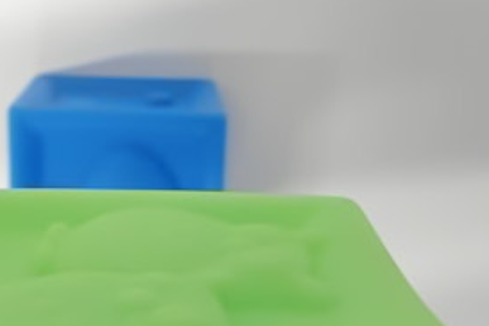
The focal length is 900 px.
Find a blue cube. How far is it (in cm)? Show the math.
Pixel: (85, 131)
Edges: (9, 130), (224, 133)
Size in the image = sqrt((224 - 9)^2 + (133 - 130)^2) = 215 px
Real size ≈ 5.3 cm
Distance from the camera = focal length * real size / size in the image = 900 * 5.3 / 215 = 22.2 cm
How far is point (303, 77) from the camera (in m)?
0.267
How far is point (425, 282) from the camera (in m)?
0.284
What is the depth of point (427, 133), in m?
0.271
